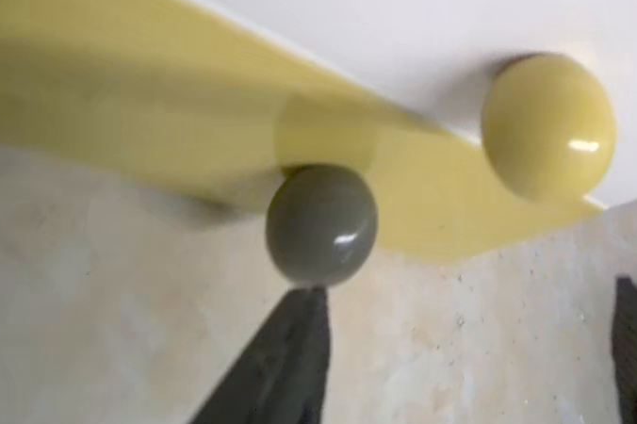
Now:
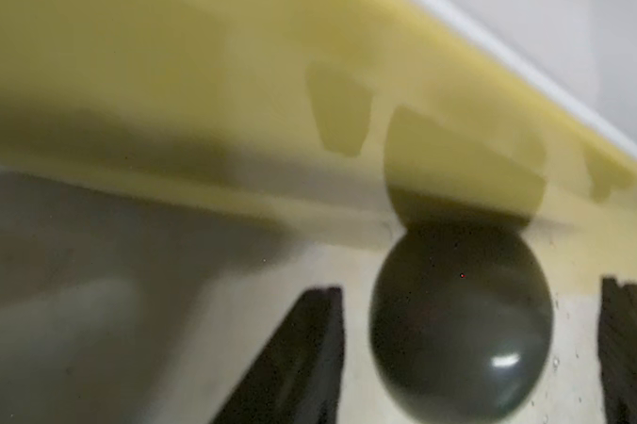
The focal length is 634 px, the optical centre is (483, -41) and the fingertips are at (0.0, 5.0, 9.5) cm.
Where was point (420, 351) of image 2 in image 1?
[291, 238]
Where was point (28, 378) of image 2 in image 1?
[67, 274]
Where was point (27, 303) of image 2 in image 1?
[63, 233]
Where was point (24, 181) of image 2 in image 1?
[57, 167]
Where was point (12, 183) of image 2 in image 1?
[51, 168]
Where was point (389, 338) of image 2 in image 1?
[275, 236]
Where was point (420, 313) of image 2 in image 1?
[292, 216]
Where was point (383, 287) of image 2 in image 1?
[272, 207]
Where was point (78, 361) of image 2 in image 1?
[92, 268]
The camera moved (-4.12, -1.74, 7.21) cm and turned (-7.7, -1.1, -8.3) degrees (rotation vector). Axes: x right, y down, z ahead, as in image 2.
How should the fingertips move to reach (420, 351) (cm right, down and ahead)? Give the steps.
Same point in image 1: (291, 238)
Lens distortion: small
With the camera's turn undone = (291, 238) rotated by (7.7, 1.1, 8.3) degrees = (282, 113)
Shift in y = 113 − 351 = -238 px
Pixels from centre = 113 − (-41) = 154 px
Depth = (focal length × move down − pixels from centre × move ahead) / shift = (634 × (-1.74) − 154 × 7.21) / (-238) = (-1103.16 − 1110.34) / (-238) = -2213.5 / (-238) = 9.3 cm
Right of the camera ≈ -0.9 cm
Down from the camera ≈ 5.4 cm
Offset = (right, down, depth) − fingertips = (-0.9, 5.4, 9.3) − (0.0, 5.0, 9.5) = (-0.9, 0.4, -0.2) cm
Would the fingertips close on that exact spot? yes
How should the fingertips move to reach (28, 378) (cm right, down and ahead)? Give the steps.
Same point in image 1: (67, 274)
Lens distortion: small
With the camera's turn undone = (67, 274) rotated by (7.7, 1.1, 8.3) degrees = (71, 114)
Shift in y = 114 − 378 = -264 px
Pixels from centre = 114 − (-41) = 155 px
Depth = (focal length × move down − pixels from centre × move ahead) / shift = (634 × (-1.74) − 155 × 7.21) / (-264) = (-1103.16 − 1117.55) / (-264) = -2220.71 / (-264) = 8.4 cm
Right of the camera ≈ -6.0 cm
Down from the camera ≈ 5.2 cm
Offset = (right, down, depth) − fingertips = (-6.0, 5.2, 8.4) − (0.0, 5.0, 9.5) = (-6.0, 0.2, -1.1) cm
Would the fingertips close on that exact spot? no
